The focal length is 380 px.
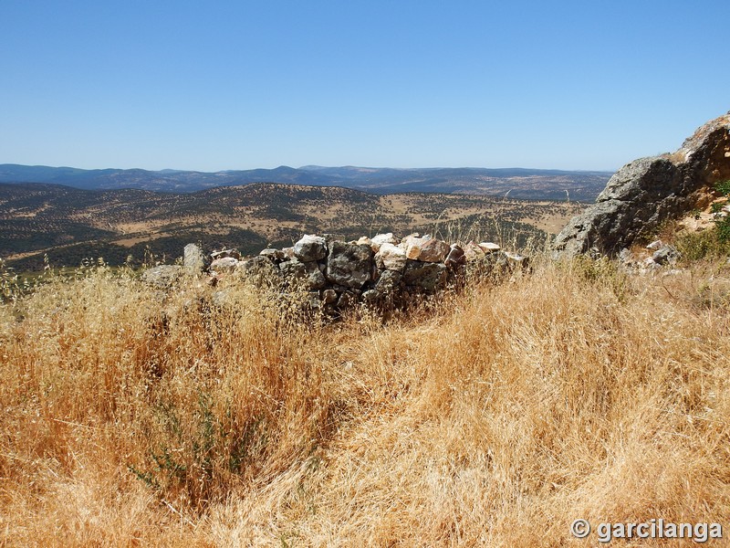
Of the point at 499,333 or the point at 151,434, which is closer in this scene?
the point at 151,434

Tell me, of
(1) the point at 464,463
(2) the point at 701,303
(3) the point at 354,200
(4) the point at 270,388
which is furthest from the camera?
(3) the point at 354,200

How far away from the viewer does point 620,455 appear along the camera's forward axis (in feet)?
7.70

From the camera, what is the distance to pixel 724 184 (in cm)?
759

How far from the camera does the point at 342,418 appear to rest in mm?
3365

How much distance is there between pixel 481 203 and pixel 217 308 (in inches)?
2007

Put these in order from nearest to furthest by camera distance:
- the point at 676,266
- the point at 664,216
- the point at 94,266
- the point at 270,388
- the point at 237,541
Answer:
the point at 237,541 → the point at 270,388 → the point at 94,266 → the point at 676,266 → the point at 664,216

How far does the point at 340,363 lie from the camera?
4238 millimetres

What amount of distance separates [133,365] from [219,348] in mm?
703

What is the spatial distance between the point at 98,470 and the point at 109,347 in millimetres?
1112

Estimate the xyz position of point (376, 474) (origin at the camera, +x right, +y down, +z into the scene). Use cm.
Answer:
(8, 142, 271)

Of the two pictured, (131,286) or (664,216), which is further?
(664,216)

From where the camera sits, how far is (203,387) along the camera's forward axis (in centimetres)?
300

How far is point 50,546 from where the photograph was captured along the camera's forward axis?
1.97 m

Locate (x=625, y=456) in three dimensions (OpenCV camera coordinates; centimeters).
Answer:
(154, 107, 226)

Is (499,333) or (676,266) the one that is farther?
(676,266)

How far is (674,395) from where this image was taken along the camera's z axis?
2664 millimetres

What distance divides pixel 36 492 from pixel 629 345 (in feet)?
14.1

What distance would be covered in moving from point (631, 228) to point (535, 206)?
121 feet

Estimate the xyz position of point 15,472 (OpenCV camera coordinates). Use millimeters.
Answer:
(-2278, 1292, 2494)

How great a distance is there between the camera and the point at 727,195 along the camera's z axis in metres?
7.48

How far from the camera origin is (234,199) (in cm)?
6850

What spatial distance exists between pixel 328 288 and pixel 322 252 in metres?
0.51
